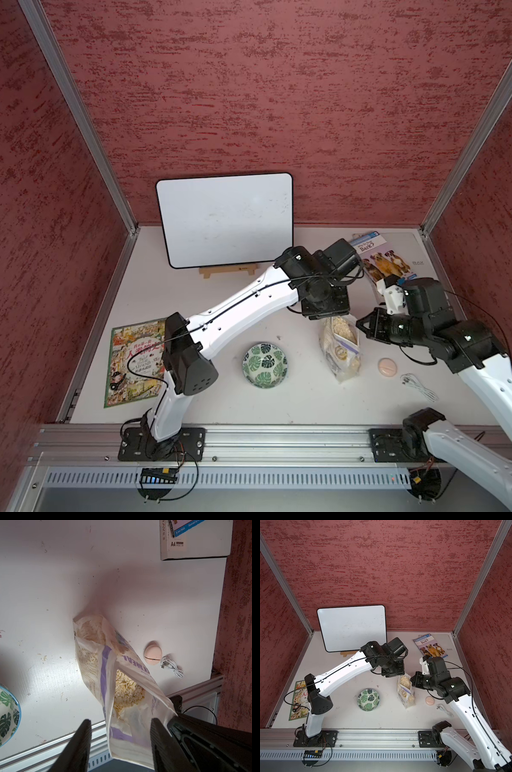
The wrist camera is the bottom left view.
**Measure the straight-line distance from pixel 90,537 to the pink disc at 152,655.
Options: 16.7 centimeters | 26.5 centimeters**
26.5 centimeters

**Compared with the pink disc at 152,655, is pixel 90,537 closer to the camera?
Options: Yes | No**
Yes

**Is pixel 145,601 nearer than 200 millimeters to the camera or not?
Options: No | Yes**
No

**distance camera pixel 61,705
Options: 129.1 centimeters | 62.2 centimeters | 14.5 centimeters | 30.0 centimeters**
30.0 centimeters

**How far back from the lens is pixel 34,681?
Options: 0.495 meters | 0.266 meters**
0.266 meters

